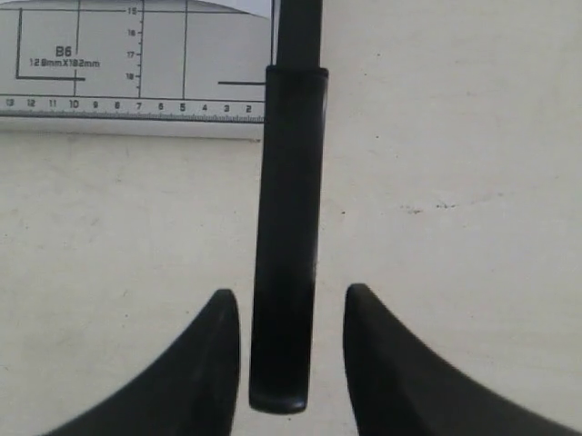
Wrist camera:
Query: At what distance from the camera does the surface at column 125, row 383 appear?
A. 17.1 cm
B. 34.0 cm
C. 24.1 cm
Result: C
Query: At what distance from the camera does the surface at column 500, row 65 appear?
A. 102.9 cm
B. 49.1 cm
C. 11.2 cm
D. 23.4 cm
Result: D
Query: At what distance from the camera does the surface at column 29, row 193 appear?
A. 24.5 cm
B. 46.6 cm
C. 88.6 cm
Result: A
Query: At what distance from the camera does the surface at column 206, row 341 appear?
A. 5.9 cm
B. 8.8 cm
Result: B
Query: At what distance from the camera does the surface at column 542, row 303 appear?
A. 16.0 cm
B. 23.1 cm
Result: B
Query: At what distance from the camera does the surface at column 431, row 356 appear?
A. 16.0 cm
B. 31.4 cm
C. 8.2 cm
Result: C
